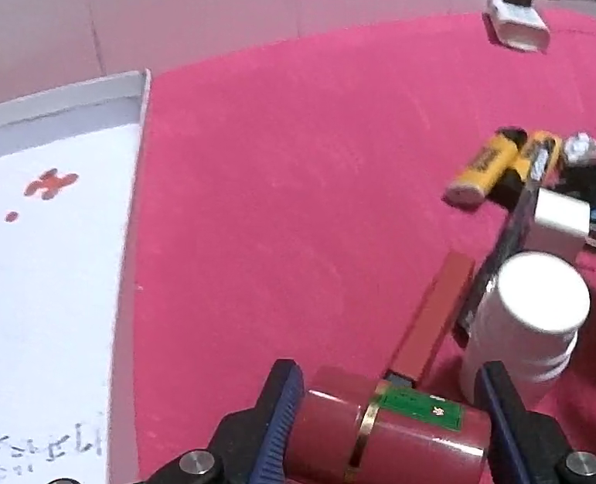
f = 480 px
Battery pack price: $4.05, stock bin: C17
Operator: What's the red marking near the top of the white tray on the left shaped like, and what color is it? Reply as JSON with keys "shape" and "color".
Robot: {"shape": "flower or cross", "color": "red"}
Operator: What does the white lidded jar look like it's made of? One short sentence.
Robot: It looks like it's made of plastic.
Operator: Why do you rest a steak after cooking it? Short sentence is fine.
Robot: Resting helps the meat hold on to its juices when you cut it.
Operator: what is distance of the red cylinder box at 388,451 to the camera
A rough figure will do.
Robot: It's roughly 9 cm from the lens.
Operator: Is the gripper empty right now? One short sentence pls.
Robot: No, it has a red cylinder between its fingers.
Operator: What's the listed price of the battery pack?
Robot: $4.05
